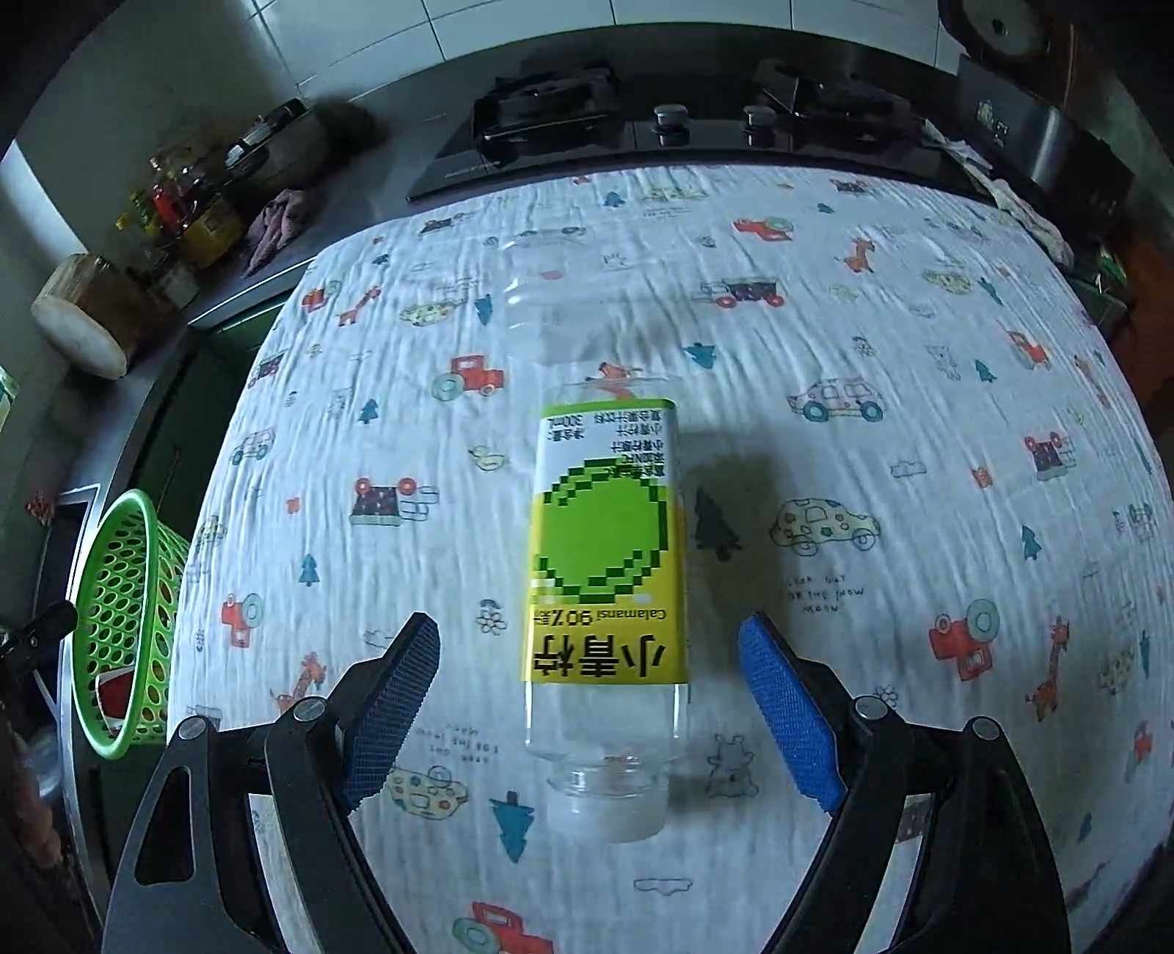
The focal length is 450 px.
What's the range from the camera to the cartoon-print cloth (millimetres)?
About 175 mm

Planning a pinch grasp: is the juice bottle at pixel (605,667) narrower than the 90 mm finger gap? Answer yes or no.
Yes

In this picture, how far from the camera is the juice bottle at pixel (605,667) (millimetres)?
About 126 mm

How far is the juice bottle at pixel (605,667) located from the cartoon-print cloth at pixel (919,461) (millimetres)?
About 176 mm

